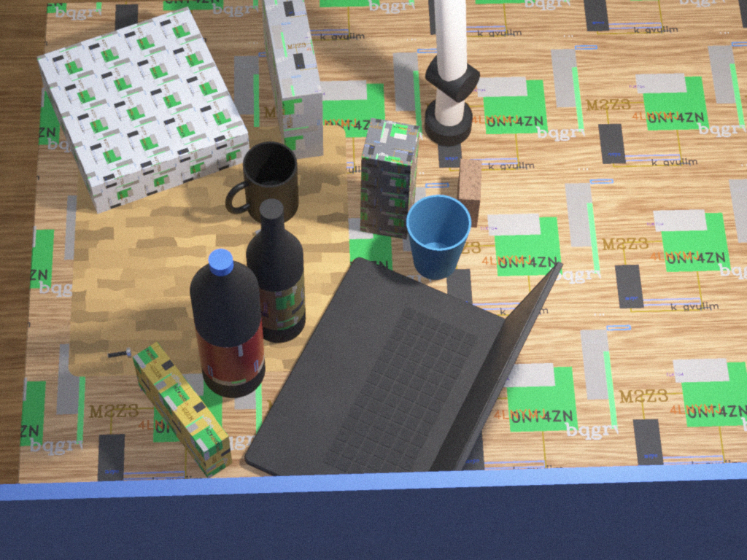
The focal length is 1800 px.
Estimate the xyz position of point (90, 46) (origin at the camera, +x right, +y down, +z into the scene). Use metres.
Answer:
(-0.419, -0.346, 2.667)

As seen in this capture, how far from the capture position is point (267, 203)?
2277 mm

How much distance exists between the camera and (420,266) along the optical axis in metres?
2.55

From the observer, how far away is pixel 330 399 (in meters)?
2.46

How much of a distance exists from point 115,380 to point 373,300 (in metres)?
0.38

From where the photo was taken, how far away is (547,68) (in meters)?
2.75

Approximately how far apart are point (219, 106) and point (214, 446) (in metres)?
0.54

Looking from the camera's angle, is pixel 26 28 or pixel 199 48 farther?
pixel 26 28

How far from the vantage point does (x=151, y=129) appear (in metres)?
2.60

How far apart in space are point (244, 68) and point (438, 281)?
0.47 metres

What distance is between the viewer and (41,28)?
380.0 cm

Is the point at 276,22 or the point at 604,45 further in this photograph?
the point at 604,45

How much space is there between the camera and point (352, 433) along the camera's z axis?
8.009 ft

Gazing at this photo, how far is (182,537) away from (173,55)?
81.1 cm

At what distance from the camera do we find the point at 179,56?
2.66 m

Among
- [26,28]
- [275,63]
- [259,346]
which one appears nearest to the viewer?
[259,346]

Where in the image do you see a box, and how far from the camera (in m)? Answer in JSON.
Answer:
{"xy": [182, 410], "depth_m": 2.367}

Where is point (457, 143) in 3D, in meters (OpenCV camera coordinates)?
(0.125, -0.203, 2.675)
